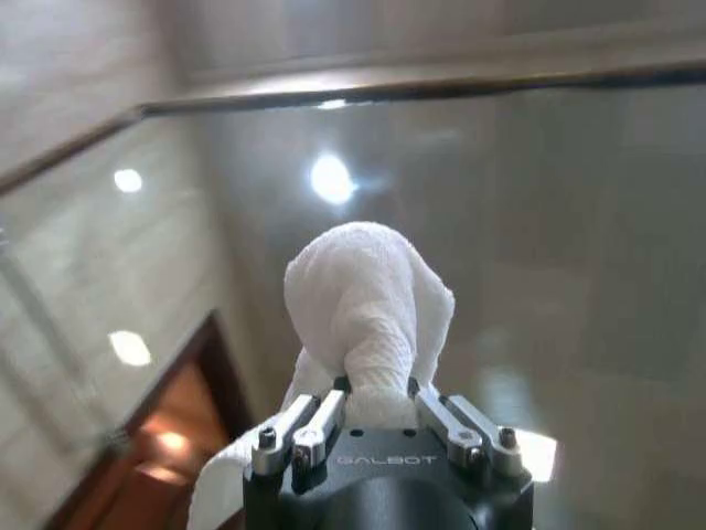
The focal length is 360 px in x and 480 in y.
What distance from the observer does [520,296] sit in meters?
1.144

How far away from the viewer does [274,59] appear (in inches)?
43.41

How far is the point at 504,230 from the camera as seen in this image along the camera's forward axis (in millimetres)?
1070

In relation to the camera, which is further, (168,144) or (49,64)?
(168,144)

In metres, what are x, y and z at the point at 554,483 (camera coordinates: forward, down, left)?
(1.438, 0.668, -0.813)

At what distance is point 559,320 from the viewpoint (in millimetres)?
1130

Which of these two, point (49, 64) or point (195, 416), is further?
point (195, 416)

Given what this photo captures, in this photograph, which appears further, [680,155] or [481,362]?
[481,362]

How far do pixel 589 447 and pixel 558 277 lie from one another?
1.913 feet

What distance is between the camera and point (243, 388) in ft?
5.401

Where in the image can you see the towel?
(370, 304)

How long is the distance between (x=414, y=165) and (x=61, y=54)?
3.177 ft

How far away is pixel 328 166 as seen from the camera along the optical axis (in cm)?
118.8

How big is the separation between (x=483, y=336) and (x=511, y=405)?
270mm

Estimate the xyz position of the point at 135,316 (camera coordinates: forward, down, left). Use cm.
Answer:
(113.6, 12.2, 70.9)

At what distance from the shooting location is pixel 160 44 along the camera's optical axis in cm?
117.1

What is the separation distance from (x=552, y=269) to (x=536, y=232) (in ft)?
0.355

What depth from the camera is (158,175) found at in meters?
1.199
